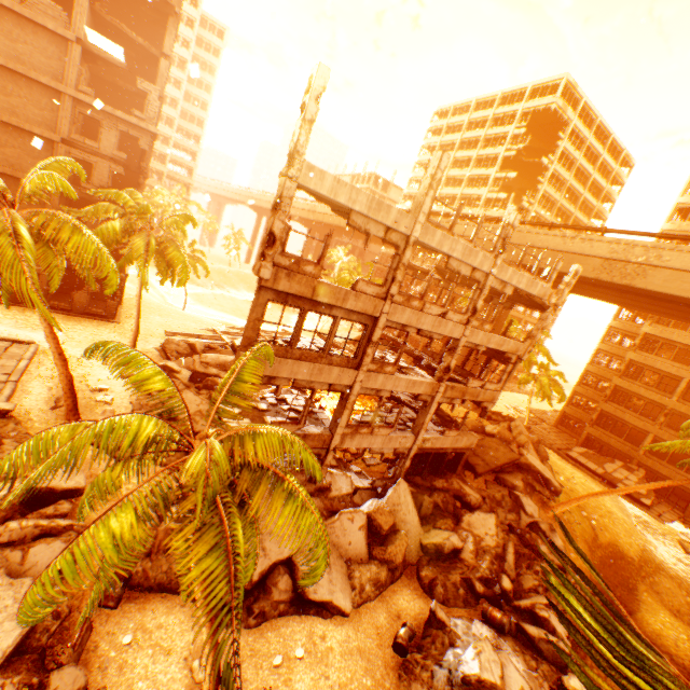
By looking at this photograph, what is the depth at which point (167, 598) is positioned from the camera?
10.7 m

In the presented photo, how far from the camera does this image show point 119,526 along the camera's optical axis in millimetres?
5125

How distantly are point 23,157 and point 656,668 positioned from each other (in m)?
34.6

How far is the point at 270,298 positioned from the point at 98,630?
10.5 meters

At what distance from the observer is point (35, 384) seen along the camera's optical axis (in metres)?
17.5

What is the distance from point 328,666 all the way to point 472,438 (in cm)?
1337

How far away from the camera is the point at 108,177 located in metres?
25.7

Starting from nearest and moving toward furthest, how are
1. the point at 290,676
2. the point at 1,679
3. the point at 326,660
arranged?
the point at 1,679, the point at 290,676, the point at 326,660

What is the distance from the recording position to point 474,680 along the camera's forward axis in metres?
9.67

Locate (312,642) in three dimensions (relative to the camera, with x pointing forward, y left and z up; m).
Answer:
(10.40, 0.99, -8.95)

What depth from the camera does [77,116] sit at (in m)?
23.7

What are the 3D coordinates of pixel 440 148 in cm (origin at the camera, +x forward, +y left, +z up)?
(6481, -1792, 3696)

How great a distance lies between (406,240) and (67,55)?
27.2 m

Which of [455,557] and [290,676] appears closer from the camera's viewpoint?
[290,676]

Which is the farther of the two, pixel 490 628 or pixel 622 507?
pixel 622 507

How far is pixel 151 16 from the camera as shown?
28891mm

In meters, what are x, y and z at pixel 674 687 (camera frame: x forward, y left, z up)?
(1.13, -1.08, -1.12)

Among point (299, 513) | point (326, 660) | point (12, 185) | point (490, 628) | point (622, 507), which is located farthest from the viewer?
point (622, 507)

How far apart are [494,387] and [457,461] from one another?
505 centimetres

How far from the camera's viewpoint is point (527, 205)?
49812 millimetres

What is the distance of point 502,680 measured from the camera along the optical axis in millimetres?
10273

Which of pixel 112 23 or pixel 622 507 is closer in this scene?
pixel 112 23

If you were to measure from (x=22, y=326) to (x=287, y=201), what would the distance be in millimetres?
24433
